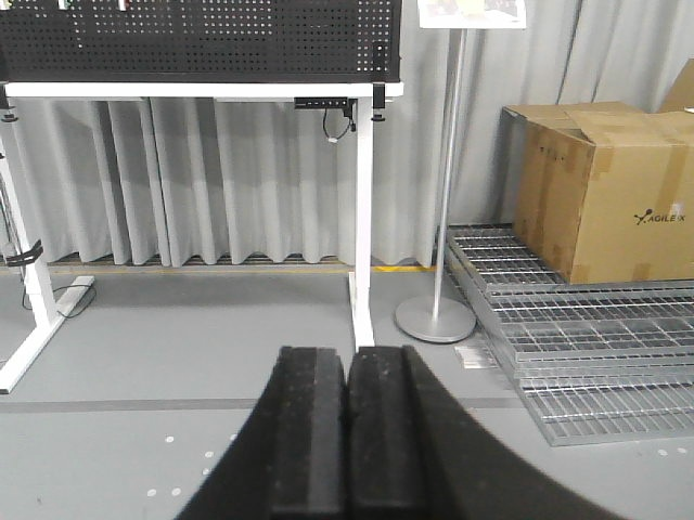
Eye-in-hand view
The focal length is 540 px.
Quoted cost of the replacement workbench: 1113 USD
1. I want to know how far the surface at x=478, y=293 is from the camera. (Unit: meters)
The surface at x=478, y=293 lies at roughly 1.78 m from the camera.
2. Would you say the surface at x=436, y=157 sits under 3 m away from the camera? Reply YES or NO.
YES.
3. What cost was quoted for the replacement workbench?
The quoted cost was 1113 USD.
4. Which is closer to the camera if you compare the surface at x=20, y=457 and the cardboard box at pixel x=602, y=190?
Between the surface at x=20, y=457 and the cardboard box at pixel x=602, y=190, the lens is nearest to the surface at x=20, y=457.
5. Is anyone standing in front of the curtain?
No, nobody is there.
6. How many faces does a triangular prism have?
Five faces
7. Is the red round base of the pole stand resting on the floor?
The pole stand's round base is on the floor, but it is grey, not red.
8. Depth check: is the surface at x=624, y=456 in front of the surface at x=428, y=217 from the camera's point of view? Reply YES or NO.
YES.
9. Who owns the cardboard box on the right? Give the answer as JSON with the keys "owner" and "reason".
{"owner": null, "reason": "The photo can't show who owns the box."}
